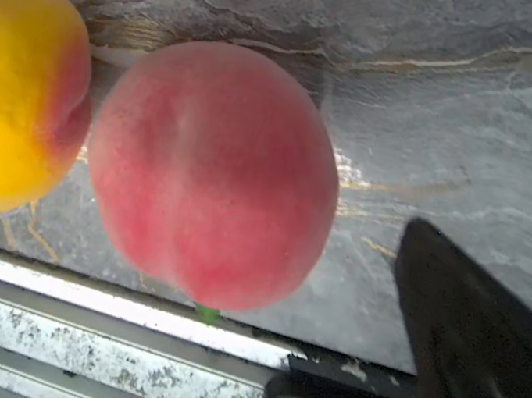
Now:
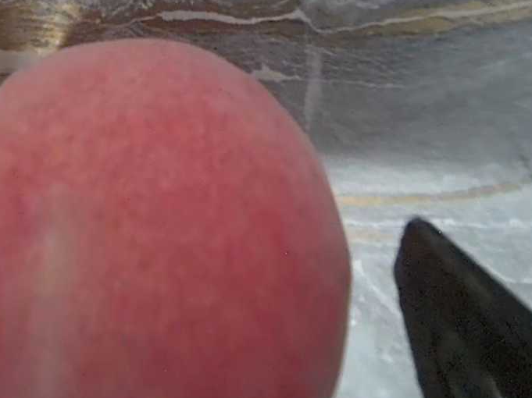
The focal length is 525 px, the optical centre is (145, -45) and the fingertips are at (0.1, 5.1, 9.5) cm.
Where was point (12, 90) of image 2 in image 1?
[151, 59]
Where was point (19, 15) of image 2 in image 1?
[138, 29]
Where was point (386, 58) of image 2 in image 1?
[375, 86]
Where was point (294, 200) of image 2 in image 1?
[315, 154]
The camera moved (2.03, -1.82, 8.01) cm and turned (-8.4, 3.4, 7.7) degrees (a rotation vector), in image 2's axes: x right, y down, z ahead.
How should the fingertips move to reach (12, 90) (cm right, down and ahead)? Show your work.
In image 1: (151, 59)
Lens distortion: small
Corrected for the turn = (151, 59) rotated by (8.4, -3.4, -7.7) degrees = (129, -19)
Parallax in x = 129 - 12 = 117 px
Pixels from centre = 129 - 145 = -16 px
Depth = (focal length · move right - pixels from centre · move ahead) / parallax = (525 · 2.03 - (-16) · 8.01) / 117 = (1065.75 - (-128.16)) / 117 = 1193.91 / 117 = 10.2 cm
Right of the camera = (x - centre x) · depth / focal length = (12 - 145) · 10.2 / 525 = -2.6 cm
Down from the camera = (y - centre y) · depth / focal length = (90 - (-45)) · 10.2 / 525 = 2.6 cm
From the fingertips = (right, down, depth) - fingertips = (-2.6, 2.6, 10.2) - (0.1, 5.1, 9.5) = (-2.7, -2.5, 0.7) cm
Between the fingers? no
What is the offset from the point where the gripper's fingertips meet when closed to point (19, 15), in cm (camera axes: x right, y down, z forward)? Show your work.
In image 1: (138, 29)
Lens distortion: small
Corrected for the turn = (138, 29) rotated by (8.4, -3.4, -7.7) degrees = (112, -46)
Parallax in x = 112 - 19 = 93 px
Pixels from centre = 112 - 145 = -33 px
Depth = (focal length · move right - pixels from centre · move ahead) / parallax = (525 · 2.03 - (-33) · 8.01) / 93 = (1065.75 - (-264.33)) / 93 = 1330.08 / 93 = 14.3 cm
Right of the camera = (x - centre x) · depth / focal length = (19 - 145) · 14.3 / 525 = -3.4 cm
Down from the camera = (y - centre y) · depth / focal length = (15 - (-45)) · 14.3 / 525 = 1.6 cm
From the fingertips = (right, down, depth) - fingertips = (-3.4, 1.6, 14.3) - (0.1, 5.1, 9.5) = (-3.5, -3.5, 4.8) cm
Between the fingers? no
